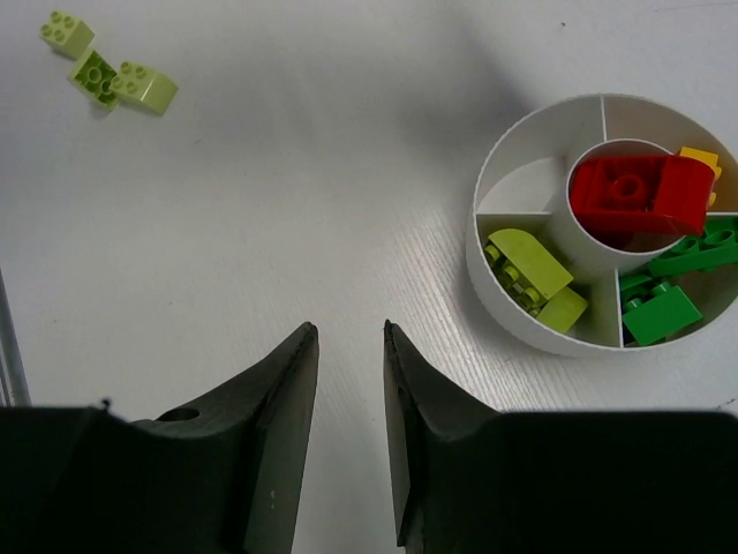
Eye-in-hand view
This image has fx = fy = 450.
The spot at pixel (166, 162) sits 39.6 centimetres from the camera.
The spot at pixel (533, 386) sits 31.7 centimetres from the camera.
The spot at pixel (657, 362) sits 31.0 centimetres from the camera.
